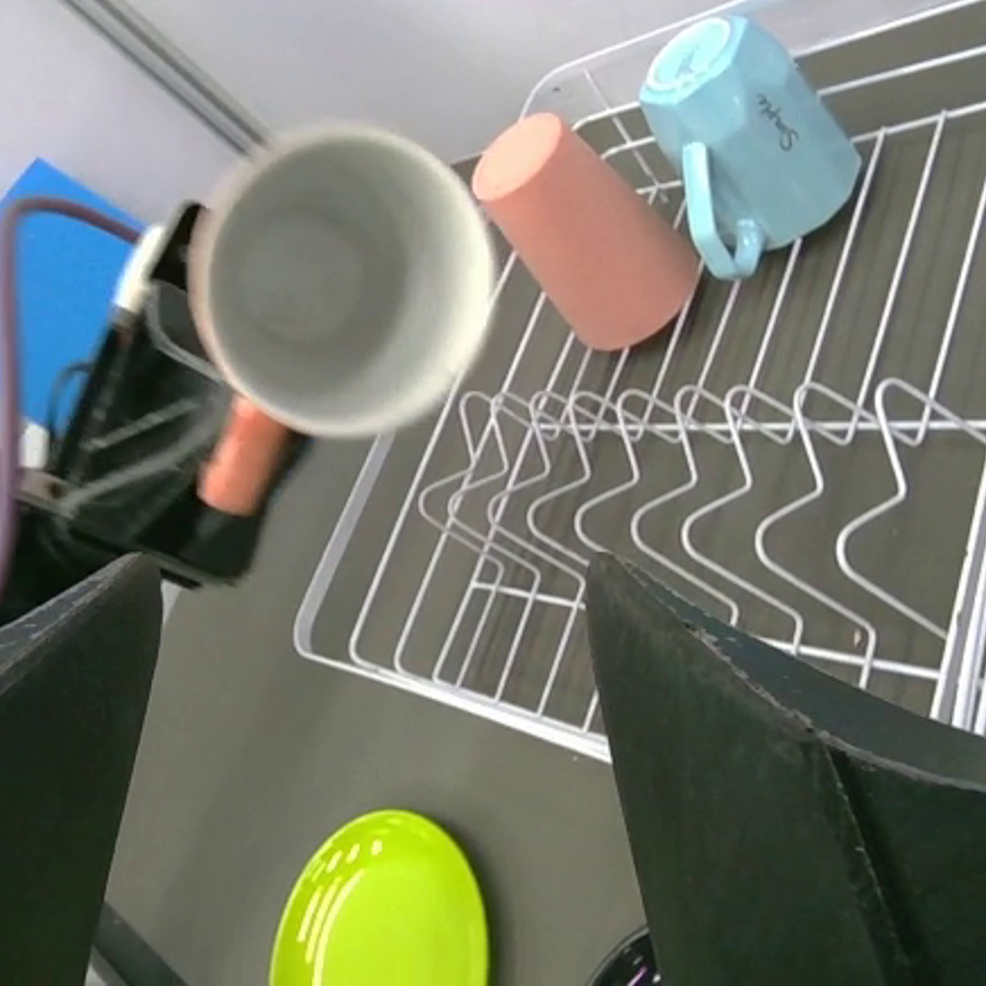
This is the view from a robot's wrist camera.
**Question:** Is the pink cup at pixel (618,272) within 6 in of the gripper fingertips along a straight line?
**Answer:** No

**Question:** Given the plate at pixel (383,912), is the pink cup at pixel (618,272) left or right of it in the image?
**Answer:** Right

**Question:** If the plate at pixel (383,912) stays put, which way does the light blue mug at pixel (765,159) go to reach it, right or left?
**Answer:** Left

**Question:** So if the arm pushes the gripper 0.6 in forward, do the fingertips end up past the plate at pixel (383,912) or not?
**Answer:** No

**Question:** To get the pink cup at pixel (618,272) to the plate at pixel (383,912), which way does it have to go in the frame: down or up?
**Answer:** Down

